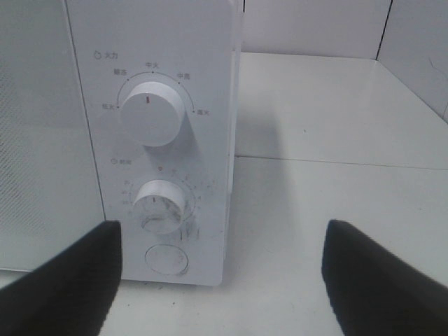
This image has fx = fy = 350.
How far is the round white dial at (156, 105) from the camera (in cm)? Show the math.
Real size ≈ 3.9 cm
Endpoints: (138, 142), (167, 85)
Size in the image = √((167 − 138)² + (142 − 85)²) = 64 px
Depth = focal length × real size / size in the image = 350 × 3.9 / 64 = 21.3 cm
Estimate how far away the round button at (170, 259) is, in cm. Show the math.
Real size ≈ 3.5 cm
Endpoints: (145, 259), (187, 259)
Size in the image = 187 − 145 = 42 px
Depth = focal length × real size / size in the image = 350 × 3.5 / 42 = 29.2 cm
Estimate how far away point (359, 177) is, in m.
0.495
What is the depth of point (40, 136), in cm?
24.0
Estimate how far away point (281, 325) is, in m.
0.296
